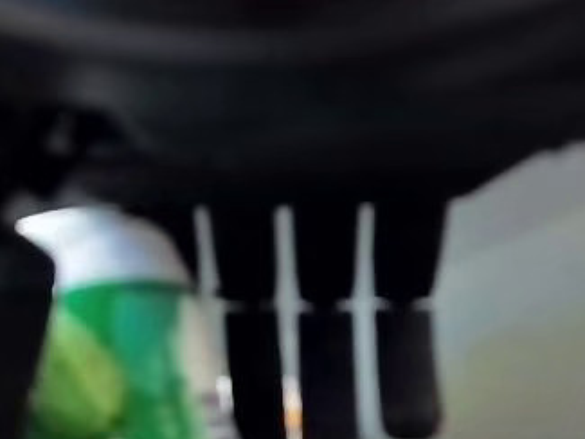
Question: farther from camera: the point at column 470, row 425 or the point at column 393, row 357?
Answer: point at column 470, row 425

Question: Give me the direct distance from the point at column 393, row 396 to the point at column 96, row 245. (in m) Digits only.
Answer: 0.074

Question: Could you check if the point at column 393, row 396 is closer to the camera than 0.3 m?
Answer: yes

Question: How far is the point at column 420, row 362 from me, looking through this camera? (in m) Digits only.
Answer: 0.124

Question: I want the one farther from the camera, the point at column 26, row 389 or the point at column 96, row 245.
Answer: point at column 96, row 245

